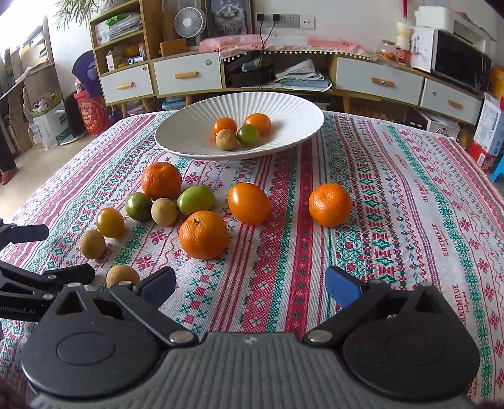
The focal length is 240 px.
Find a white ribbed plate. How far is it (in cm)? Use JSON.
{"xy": [186, 134], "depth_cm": 28.9}
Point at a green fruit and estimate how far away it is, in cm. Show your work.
Pixel: (198, 198)
Opposite edges: (177, 206), (213, 194)
Apparent size = √((213 − 177)² + (206 − 194)²) = 38 px
Actual size ≈ 3.3 cm
Distance from the camera = focal length × actual size / apparent size = 240 × 3.3 / 38 = 20.8 cm
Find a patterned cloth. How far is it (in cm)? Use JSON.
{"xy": [426, 219], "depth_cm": 18.6}
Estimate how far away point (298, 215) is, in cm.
20.6
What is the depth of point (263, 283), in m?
0.16
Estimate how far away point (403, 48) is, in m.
0.83
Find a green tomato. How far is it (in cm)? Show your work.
Pixel: (249, 137)
Opposite edges: (237, 138), (259, 133)
Apparent size = √((259 − 237)² + (138 − 133)²) = 23 px
Actual size ≈ 2.6 cm
Distance from the camera = focal length × actual size / apparent size = 240 × 2.6 / 23 = 27.1 cm
